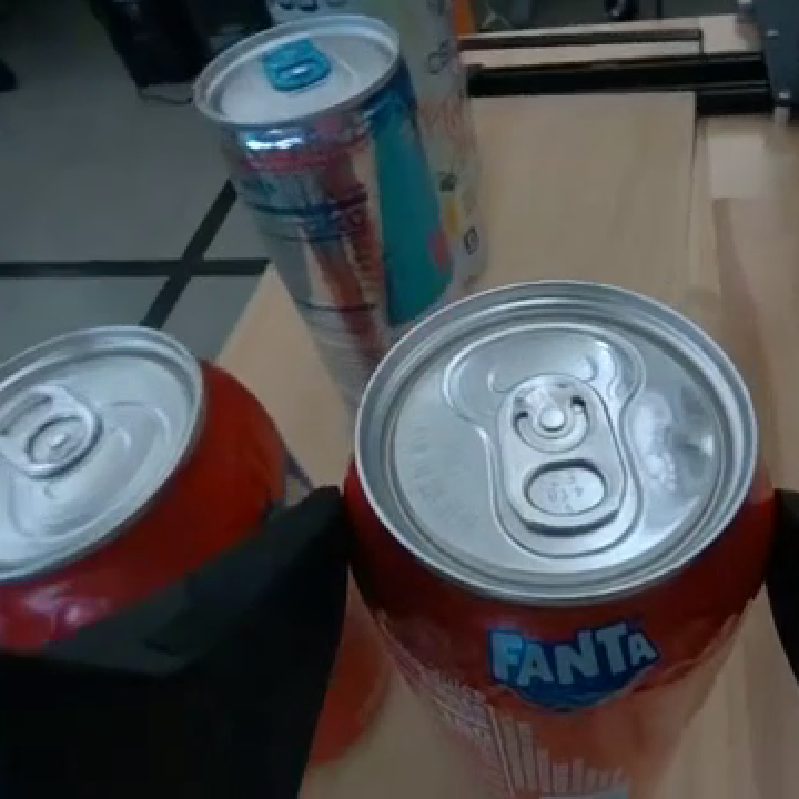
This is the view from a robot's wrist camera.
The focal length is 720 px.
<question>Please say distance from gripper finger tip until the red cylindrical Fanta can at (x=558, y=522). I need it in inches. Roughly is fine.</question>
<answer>1 inch from the fingertips.</answer>
